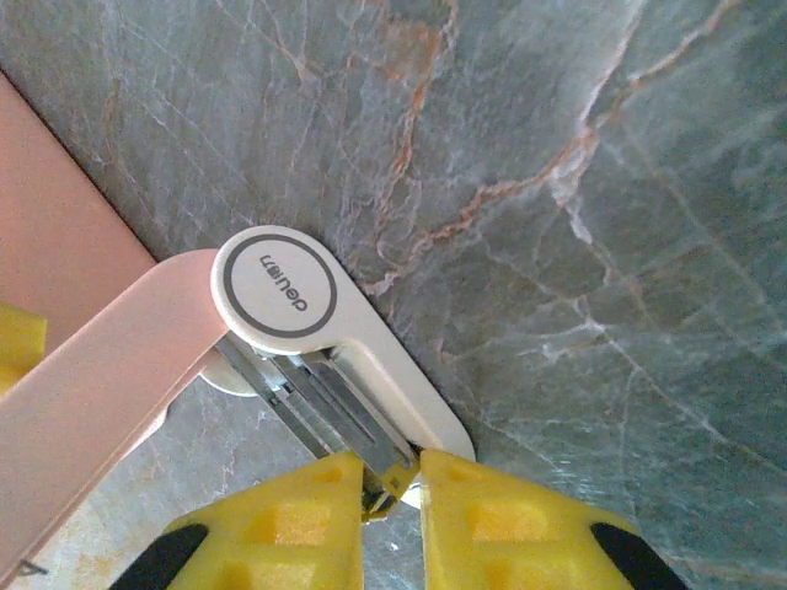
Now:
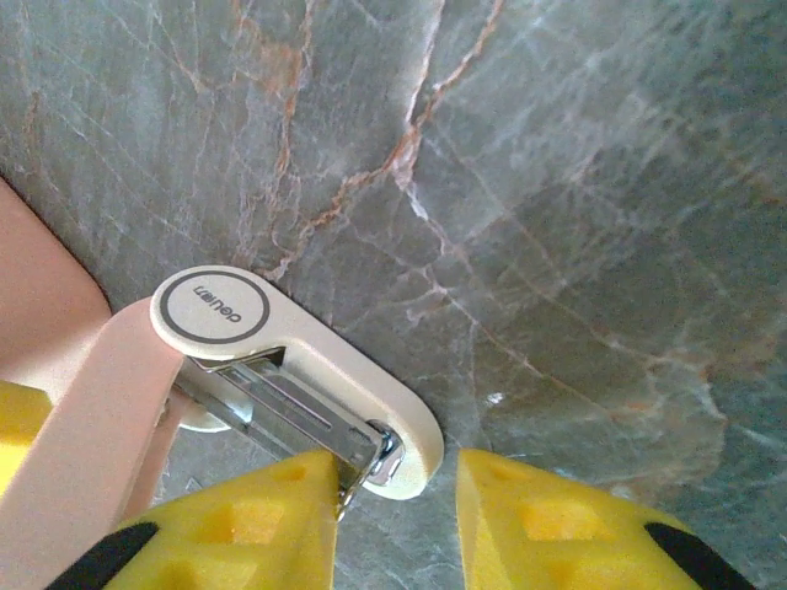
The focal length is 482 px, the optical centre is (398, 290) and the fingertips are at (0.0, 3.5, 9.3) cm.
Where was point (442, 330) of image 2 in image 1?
[589, 372]
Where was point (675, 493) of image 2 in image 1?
out of view
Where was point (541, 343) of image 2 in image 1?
[733, 404]
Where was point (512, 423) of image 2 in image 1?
[670, 487]
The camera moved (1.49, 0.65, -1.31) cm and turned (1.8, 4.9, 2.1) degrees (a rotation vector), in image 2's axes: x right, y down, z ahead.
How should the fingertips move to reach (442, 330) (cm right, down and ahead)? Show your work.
Match in image 1: (589, 372)
Lens distortion: small
Corrected for the turn = (589, 372) rotated by (-1.8, -4.9, -2.1) degrees = (547, 379)
Shift in x = 547 - 442 = 105 px
Pixels from centre = 547 - 398 = 149 px
Depth = (focal length * move right - pixels from centre * move ahead) / shift = (482 * 1.49 - 149 * (-1.31)) / 105 = (718.18 - (-195.19)) / 105 = 913.37 / 105 = 8.7 cm
Right of the camera = (x - centre x) * depth / focal length = (442 - 398) * 8.7 / 482 = 0.8 cm
Down from the camera = (y - centre y) * depth / focal length = (330 - 290) * 8.7 / 482 = 0.7 cm
Offset = (right, down, depth) - fingertips = (0.8, 0.7, 8.7) - (0.0, 3.5, 9.3) = (0.8, -2.8, -0.6) cm
Would the fingertips close on that exact spot? no
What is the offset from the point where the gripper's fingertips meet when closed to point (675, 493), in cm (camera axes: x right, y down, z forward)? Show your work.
Match in image 1: out of view, so can't triangulate
Estimated depth ≈ 7.4 cm
Right of the camera = (x - centre x) * depth / focal length = (675 - 398) * 7.4 / 482 = 4.3 cm
Down from the camera = (y - centre y) * depth / focal length = (493 - 290) * 7.4 / 482 = 3.1 cm
Offset = (right, down, depth) - fingertips = (4.3, 3.1, 7.4) - (0.0, 3.5, 9.3) = (4.3, -0.4, -1.9) cm
Would the fingertips close on that exact spot? maybe
